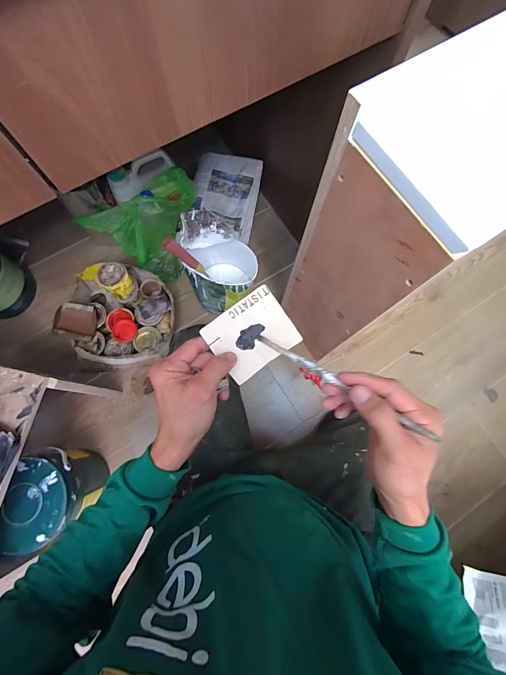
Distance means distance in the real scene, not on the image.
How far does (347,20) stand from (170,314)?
634 mm

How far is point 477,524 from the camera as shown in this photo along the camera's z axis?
2.458 feet

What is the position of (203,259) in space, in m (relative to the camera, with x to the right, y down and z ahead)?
(-0.135, -0.213, 0.844)

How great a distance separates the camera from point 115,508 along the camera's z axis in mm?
302

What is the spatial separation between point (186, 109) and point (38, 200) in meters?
0.173

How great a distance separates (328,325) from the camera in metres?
0.633

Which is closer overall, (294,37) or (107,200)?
(294,37)

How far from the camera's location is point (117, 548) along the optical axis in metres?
0.306

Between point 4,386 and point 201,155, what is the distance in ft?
2.348

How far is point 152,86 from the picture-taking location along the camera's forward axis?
275 mm

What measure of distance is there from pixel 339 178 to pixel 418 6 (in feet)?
0.648

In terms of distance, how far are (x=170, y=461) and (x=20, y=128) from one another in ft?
1.027

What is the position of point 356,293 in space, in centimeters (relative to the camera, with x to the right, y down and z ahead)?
(16.0, -6.8, 47.9)

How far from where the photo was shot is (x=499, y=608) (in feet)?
1.459

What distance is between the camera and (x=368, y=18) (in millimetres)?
335

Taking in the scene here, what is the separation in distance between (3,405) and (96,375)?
0.329 m

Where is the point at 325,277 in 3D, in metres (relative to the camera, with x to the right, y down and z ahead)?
(0.126, -0.104, 0.538)

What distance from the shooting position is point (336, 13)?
0.310 metres

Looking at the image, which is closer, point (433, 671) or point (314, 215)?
point (433, 671)

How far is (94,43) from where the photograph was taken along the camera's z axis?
22.8cm

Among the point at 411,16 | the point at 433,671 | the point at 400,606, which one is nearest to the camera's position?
the point at 433,671

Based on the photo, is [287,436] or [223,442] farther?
[287,436]

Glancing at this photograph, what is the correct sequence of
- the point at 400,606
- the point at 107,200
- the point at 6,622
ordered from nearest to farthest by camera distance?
the point at 6,622, the point at 400,606, the point at 107,200
